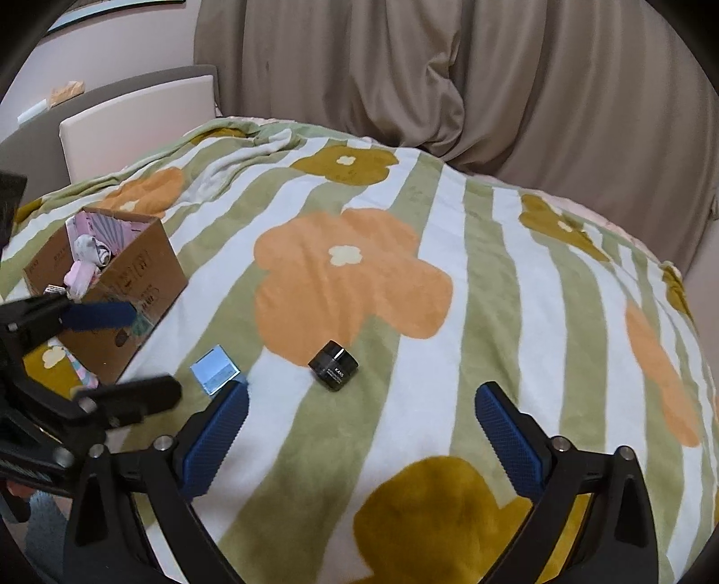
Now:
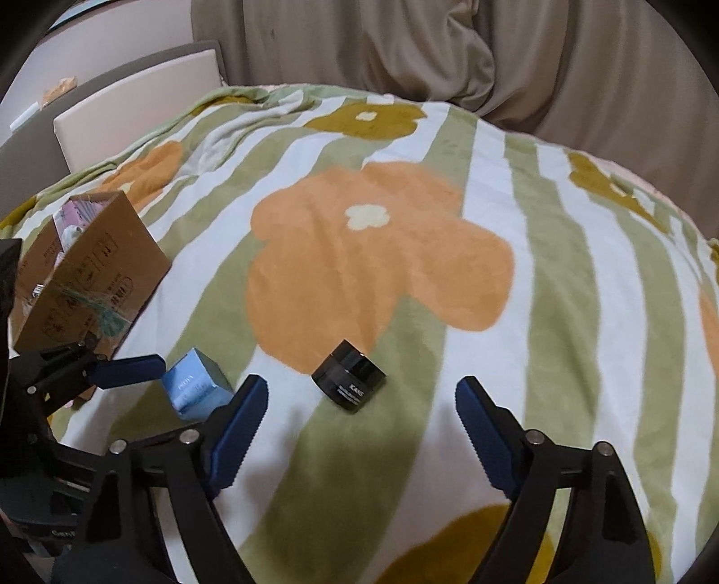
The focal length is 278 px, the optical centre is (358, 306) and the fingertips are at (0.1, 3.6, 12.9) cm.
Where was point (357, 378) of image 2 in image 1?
[340, 365]
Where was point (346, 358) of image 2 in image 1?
[333, 351]
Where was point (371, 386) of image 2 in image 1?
[348, 372]
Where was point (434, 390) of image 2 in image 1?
[391, 375]
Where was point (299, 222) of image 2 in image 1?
[293, 257]
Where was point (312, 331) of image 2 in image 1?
[306, 336]
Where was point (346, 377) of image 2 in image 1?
[333, 363]
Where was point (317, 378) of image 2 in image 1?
[313, 365]
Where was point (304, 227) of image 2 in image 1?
[298, 261]
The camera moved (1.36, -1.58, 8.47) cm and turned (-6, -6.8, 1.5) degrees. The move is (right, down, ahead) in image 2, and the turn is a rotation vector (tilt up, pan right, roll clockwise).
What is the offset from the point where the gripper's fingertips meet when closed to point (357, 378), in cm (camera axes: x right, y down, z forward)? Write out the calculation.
Same point in image 1: (340, 365)
Lens distortion: small
Corrected for the turn = (340, 365) rotated by (6, 6.8, -1.5) degrees = (374, 335)
Parallax in y = 335 - 378 = -43 px
Pixels from centre = 335 - 306 = 29 px
Depth = (focal length · move down - pixels from centre · move ahead) / parallax = (278 · (-1.58) - 29 · 8.47) / (-43) = (-439.24 - 245.63) / (-43) = -684.87 / (-43) = 15.9 cm
Right of the camera = (x - centre x) · depth / focal length = (357 - 358) · 15.9 / 278 = -0.1 cm
Down from the camera = (y - centre y) · depth / focal length = (378 - 306) · 15.9 / 278 = 4.1 cm
From the fingertips = (right, down, depth) - fingertips = (-0.1, 4.1, 15.9) - (0.1, 3.6, 12.9) = (-0.2, 0.5, 3.0) cm
Would closing now pinch that exact spot? no
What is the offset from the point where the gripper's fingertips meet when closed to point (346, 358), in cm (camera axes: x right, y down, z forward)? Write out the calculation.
Same point in image 1: (333, 351)
Lens distortion: small
Corrected for the turn = (333, 351) rotated by (6, 6.8, -1.5) degrees = (367, 322)
Parallax in y = 322 - 358 = -36 px
Pixels from centre = 322 - 306 = 16 px
Depth = (focal length · move down - pixels from centre · move ahead) / parallax = (278 · (-1.58) - 16 · 8.47) / (-36) = (-439.24 - 135.52) / (-36) = -574.76 / (-36) = 16.0 cm
Right of the camera = (x - centre x) · depth / focal length = (346 - 358) · 16.0 / 278 = -0.7 cm
Down from the camera = (y - centre y) · depth / focal length = (358 - 306) · 16.0 / 278 = 3.0 cm
From the fingertips = (right, down, depth) - fingertips = (-0.7, 3.0, 16.0) - (0.1, 3.6, 12.9) = (-0.8, -0.6, 3.1) cm
Would closing now pinch that exact spot? no
